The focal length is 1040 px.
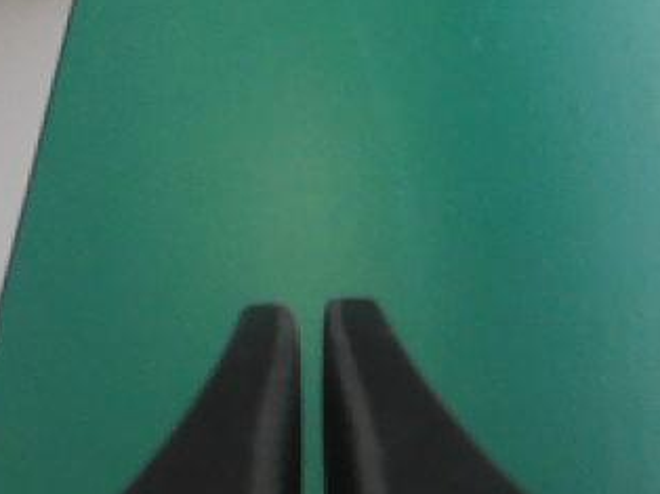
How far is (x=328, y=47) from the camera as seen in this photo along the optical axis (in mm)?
433

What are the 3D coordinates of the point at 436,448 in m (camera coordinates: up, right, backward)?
(-0.016, 0.009, -0.088)

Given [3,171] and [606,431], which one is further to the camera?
[3,171]

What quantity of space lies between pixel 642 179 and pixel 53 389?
22.7cm

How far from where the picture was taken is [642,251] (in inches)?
14.13

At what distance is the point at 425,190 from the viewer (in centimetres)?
39.1

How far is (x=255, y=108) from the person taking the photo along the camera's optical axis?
42.9 cm

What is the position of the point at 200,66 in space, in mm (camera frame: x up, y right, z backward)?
(79, -57, -449)

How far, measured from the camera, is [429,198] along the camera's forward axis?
38.9 centimetres

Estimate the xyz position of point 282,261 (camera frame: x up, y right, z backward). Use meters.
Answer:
(-0.005, -0.018, -0.393)

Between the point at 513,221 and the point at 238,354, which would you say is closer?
the point at 238,354

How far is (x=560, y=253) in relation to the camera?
367 millimetres

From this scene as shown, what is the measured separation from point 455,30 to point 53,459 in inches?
8.83

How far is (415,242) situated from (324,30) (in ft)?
0.365

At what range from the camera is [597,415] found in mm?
343

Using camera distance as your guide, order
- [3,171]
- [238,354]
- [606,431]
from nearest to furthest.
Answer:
[238,354], [606,431], [3,171]

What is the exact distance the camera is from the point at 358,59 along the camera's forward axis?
1.398 feet

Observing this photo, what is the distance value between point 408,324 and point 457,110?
0.088 meters

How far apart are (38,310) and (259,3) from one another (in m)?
0.163

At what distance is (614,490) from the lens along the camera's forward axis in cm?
33.4

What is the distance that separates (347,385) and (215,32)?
0.377 meters

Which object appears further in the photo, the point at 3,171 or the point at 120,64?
the point at 3,171

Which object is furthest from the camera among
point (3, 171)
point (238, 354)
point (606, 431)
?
point (3, 171)
